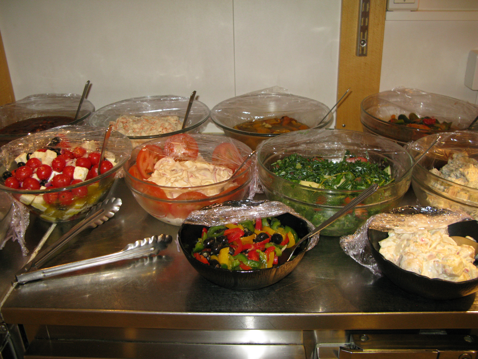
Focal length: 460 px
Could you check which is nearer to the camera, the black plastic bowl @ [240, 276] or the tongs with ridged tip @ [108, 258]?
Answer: The black plastic bowl @ [240, 276] and the tongs with ridged tip @ [108, 258] differ in depth, and the closer of them is the black plastic bowl.
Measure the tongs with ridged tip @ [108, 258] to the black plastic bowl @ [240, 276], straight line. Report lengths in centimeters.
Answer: As the crow flies, the tongs with ridged tip @ [108, 258] to the black plastic bowl @ [240, 276] is 25.4 cm.
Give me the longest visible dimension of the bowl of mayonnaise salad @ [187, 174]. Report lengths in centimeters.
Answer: End to end, the bowl of mayonnaise salad @ [187, 174] spans about 24.9 cm.
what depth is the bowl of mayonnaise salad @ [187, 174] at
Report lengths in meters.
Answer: The distance from the camera to the bowl of mayonnaise salad @ [187, 174] is 0.898 m.
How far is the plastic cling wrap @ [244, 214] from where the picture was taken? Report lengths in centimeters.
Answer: In camera coordinates, the plastic cling wrap @ [244, 214] has a depth of 79.3 cm.
